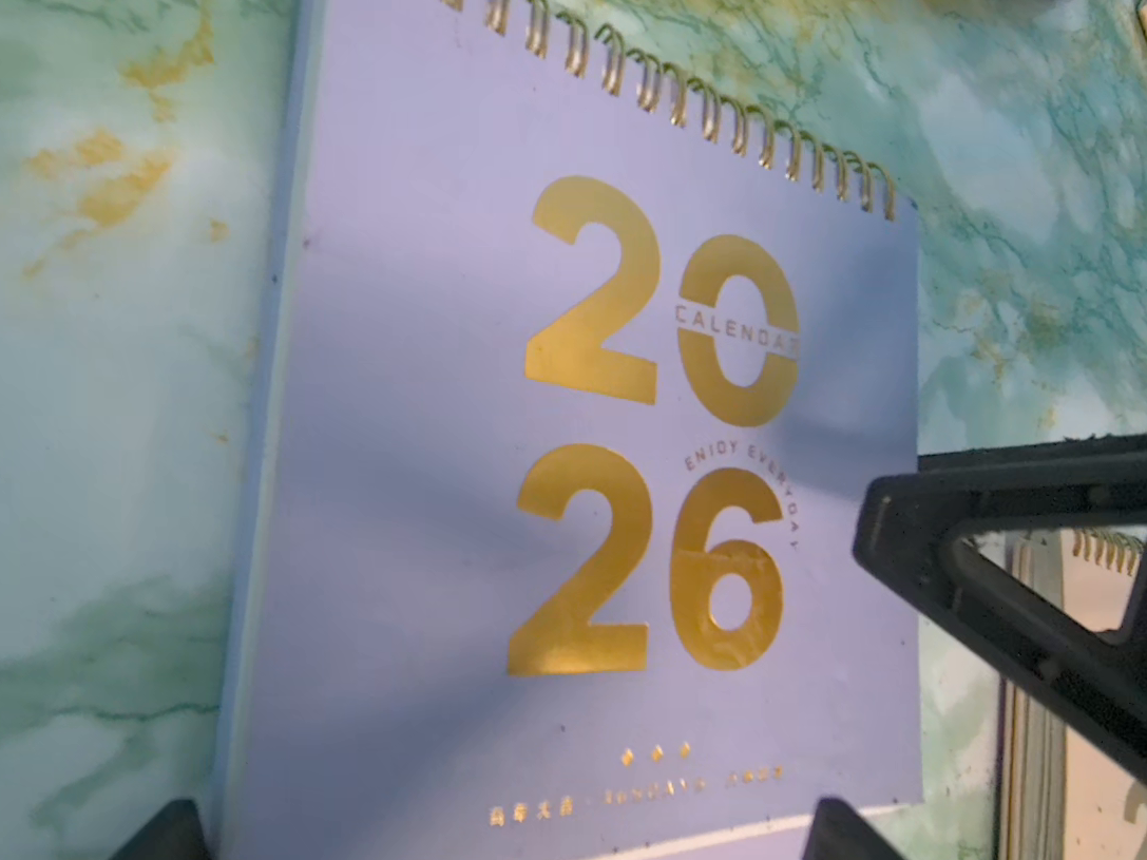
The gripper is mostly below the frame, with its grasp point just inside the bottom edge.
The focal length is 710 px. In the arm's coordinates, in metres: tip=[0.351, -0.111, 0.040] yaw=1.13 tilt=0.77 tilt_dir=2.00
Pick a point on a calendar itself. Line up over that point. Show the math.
Calendar itself: pixel (575, 652)
Going straight down, the gripper lands at: (430, 791)
Gap right in the picture ≈ 0.027 m
Gap up in the picture ≈ 0.017 m
Picture right, in the arm's axes = (cos(yaw), sin(yaw)) = (cos(1.13), sin(1.13)) = (0.427, 0.904)
Picture up, in the arm's axes = (-sin(yaw), cos(yaw)) = (-0.904, 0.427)
Move = gap right × picture right + gap up × picture up = 0.027 × (0.427, 0.904) + 0.017 × (-0.904, 0.427) = (-0.004, 0.032) m
Target = tip + move = (0.351, -0.111) + (-0.004, 0.032) = (0.347, -0.079) m
Length of the move = √((-0.004)² + 0.032²) = 0.032 m
Lined up already (within 0.02 m)? 0.032 ≥ 0.02, so no
